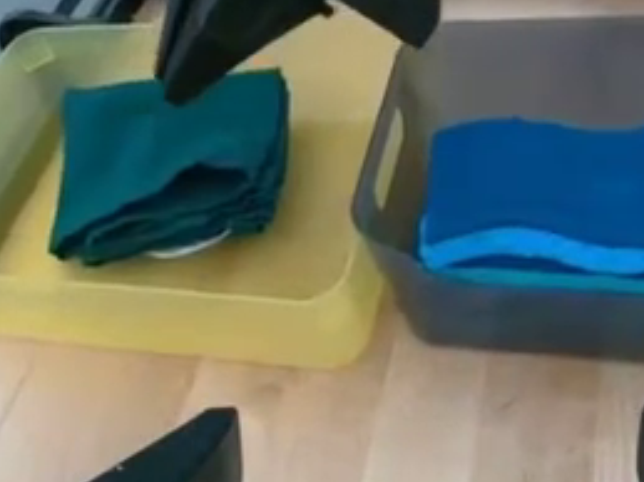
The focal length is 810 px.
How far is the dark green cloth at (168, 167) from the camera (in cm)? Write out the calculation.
Physical size ~ 12.8 cm
Endpoints: (62, 177), (285, 158)
Apparent size = sqrt((285 - 62)**2 + (177 - 158)**2) = 224 px
Distance from the camera = focal length * physical size / apparent size = 810 * 12.8 / 224 = 46.3 cm
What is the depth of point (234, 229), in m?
0.429
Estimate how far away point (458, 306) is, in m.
0.341
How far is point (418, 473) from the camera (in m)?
0.343
